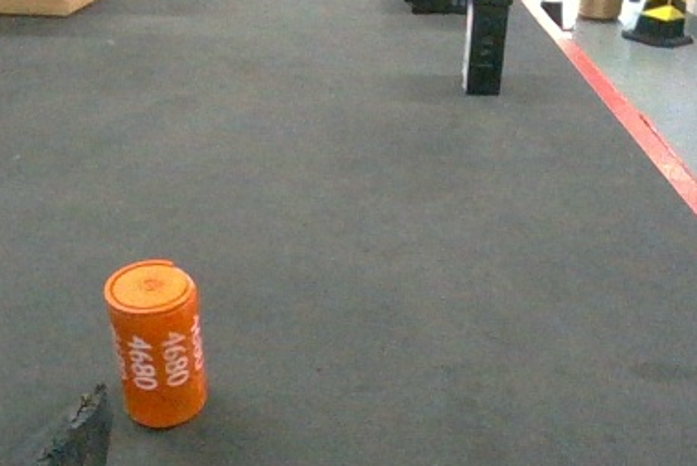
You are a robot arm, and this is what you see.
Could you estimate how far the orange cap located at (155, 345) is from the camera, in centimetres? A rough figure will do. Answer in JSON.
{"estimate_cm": 37}
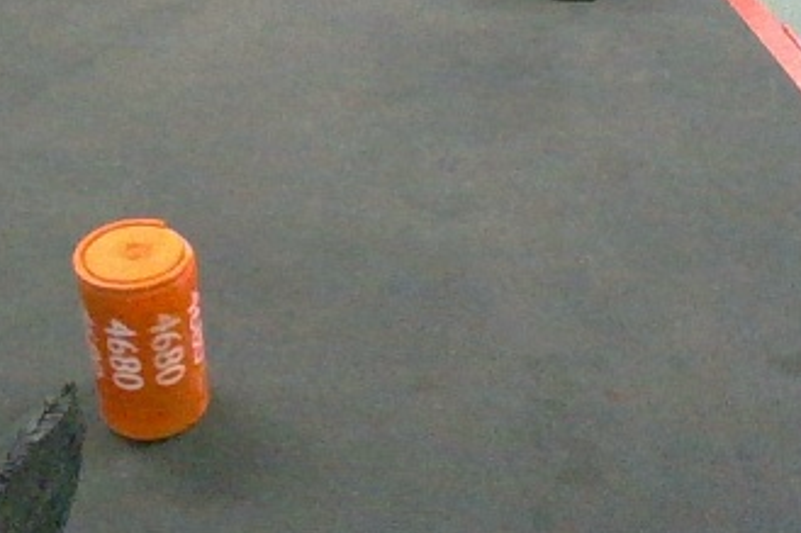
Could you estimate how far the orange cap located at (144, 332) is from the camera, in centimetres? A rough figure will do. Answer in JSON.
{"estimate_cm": 37}
